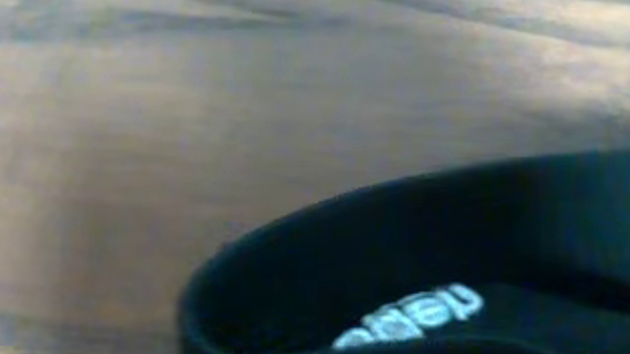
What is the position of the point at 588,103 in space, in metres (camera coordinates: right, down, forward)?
(0.056, -0.015, 0.133)

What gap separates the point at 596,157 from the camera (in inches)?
4.36

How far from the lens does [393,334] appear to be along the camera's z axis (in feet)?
0.34

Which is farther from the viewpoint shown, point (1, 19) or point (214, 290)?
point (1, 19)

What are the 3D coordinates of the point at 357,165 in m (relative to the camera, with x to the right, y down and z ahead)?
(0.008, -0.002, 0.129)

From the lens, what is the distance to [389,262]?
109 mm

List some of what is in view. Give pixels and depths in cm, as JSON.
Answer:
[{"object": "collar", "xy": [482, 224], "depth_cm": 11.0}]

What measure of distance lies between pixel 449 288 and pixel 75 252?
0.229 ft

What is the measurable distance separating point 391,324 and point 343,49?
0.06m

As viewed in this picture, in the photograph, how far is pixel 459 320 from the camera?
10.7cm

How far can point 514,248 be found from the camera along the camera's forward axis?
11.1cm

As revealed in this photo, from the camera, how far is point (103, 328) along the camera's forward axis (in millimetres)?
121

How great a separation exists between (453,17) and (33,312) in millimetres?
102

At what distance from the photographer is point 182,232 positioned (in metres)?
0.12

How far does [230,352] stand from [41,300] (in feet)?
0.15

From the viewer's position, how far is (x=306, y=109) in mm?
132

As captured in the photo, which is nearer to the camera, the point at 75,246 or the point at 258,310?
the point at 258,310
